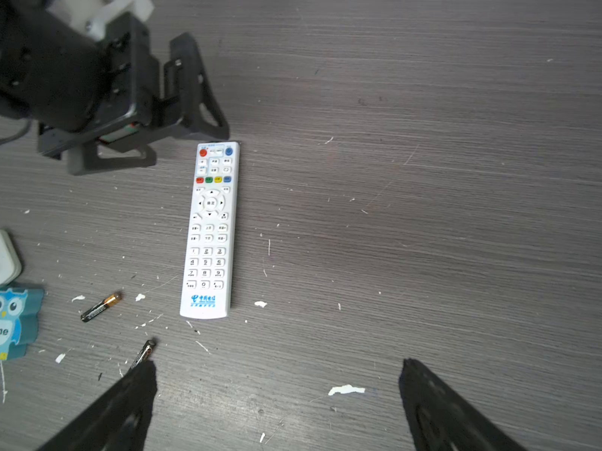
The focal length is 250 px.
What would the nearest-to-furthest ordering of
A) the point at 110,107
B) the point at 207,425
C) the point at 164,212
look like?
the point at 110,107
the point at 207,425
the point at 164,212

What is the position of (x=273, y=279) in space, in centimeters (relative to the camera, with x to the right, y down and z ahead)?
(-3.1, 5.5, 27.0)

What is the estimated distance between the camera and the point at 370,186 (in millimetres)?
288

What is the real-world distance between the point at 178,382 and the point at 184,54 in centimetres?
27.7

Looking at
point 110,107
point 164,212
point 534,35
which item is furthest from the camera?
point 534,35

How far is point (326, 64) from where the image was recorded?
1.067 feet

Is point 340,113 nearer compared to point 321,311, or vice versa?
point 321,311

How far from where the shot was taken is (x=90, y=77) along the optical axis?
0.14 metres

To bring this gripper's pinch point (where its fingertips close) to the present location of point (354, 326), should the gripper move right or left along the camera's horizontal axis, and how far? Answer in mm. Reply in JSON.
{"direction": "right", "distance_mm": 61}

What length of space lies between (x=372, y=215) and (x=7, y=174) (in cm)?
47.3

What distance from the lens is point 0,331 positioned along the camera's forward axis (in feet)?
0.80

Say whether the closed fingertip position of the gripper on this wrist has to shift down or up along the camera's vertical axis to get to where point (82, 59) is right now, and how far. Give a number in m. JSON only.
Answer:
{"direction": "up", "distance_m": 0.144}

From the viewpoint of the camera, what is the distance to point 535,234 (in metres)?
0.27

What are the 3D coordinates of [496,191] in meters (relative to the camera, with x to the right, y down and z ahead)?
(0.203, -0.033, 0.283)

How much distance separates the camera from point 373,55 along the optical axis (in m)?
0.33

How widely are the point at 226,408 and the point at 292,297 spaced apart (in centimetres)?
12.0

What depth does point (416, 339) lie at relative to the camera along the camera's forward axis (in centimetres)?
25.3

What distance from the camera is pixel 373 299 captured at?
0.26 metres

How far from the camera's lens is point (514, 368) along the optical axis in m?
0.25

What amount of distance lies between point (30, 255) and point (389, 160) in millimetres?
441

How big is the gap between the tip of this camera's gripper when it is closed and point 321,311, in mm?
173

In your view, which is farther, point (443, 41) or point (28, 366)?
point (443, 41)

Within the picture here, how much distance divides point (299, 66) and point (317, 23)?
65 mm

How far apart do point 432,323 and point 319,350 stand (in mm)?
113

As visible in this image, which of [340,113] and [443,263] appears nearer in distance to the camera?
[443,263]

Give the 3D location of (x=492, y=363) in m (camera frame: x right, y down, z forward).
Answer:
(0.175, 0.120, 0.247)

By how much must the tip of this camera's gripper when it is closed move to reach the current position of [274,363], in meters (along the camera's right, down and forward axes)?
(-0.019, 0.078, 0.158)
